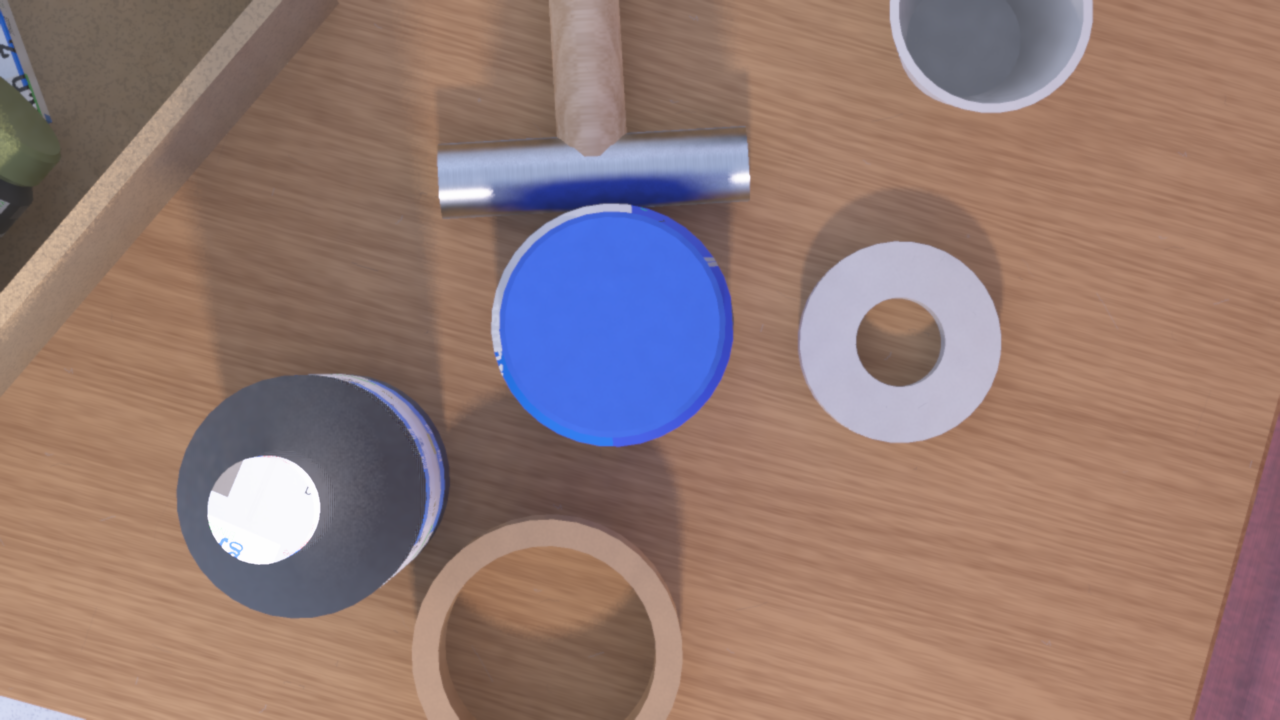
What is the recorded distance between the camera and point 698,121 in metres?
1.362

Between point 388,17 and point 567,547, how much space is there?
8.10 inches

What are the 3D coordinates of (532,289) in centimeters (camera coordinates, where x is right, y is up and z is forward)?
(-3.6, 2.4, 126.2)

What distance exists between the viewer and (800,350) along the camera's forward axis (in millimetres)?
1342

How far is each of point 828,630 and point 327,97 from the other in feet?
0.867

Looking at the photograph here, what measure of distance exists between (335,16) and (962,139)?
0.231m

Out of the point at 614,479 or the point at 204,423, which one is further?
the point at 614,479

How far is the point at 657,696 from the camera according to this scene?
1.313m

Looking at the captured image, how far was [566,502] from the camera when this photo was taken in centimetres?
136.1

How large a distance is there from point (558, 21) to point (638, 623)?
0.716 feet

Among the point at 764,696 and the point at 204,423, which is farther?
the point at 764,696

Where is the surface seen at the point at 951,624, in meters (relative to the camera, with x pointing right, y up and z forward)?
(0.112, -0.095, 1.361)

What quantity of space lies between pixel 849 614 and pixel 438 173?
21.7cm

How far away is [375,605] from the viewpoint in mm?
1361

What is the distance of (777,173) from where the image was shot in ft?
4.467

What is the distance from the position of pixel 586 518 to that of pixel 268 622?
0.396 ft

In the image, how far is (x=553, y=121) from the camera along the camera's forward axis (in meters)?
1.362

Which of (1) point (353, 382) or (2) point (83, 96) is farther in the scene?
(2) point (83, 96)

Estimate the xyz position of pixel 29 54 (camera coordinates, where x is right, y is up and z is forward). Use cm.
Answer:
(-22.0, 11.0, 135.9)

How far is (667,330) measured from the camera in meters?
1.262

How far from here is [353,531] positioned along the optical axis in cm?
113.9
